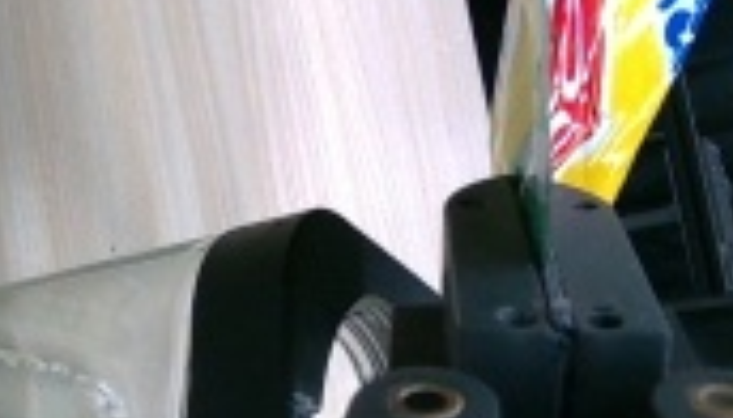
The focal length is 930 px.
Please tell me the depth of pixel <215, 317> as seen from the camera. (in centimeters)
I'd estimate 12.1 centimeters.
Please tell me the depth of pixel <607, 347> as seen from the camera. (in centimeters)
I'd estimate 8.0 centimeters.
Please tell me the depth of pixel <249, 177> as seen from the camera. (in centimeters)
I'd estimate 29.4 centimeters.
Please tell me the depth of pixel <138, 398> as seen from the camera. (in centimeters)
I'd estimate 21.9 centimeters.
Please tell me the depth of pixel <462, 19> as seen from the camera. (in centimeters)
I'd estimate 60.8 centimeters.
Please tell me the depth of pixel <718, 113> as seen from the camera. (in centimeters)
I'd estimate 178.1 centimeters.
